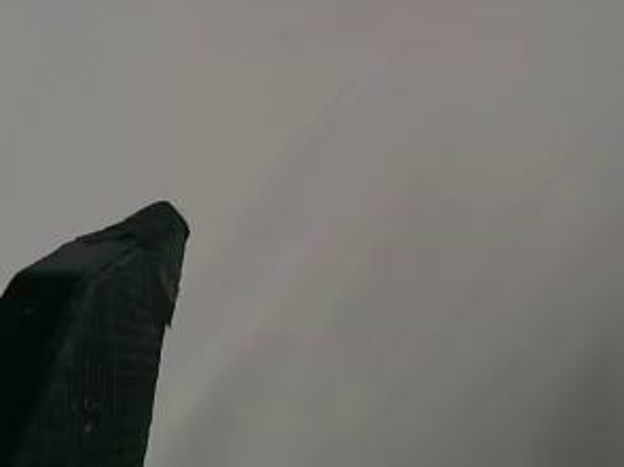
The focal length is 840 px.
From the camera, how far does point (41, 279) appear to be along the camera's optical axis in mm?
76

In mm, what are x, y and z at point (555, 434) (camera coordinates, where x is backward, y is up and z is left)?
(-128, -31, -37)

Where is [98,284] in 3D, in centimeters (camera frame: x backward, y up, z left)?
(-7.7, -0.4, 1.9)

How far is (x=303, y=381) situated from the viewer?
15.4 centimetres

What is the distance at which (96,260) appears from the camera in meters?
0.08

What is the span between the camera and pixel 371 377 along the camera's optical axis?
15.2 centimetres

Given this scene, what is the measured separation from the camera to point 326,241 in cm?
17.4

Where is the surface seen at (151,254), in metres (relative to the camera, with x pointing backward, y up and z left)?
(-0.091, -0.002, 0.017)

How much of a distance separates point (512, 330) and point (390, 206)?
0.135 feet

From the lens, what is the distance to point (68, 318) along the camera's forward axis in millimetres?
72

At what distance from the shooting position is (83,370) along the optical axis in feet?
0.24

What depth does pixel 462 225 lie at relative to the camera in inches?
6.64

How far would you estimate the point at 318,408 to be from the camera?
0.15 m
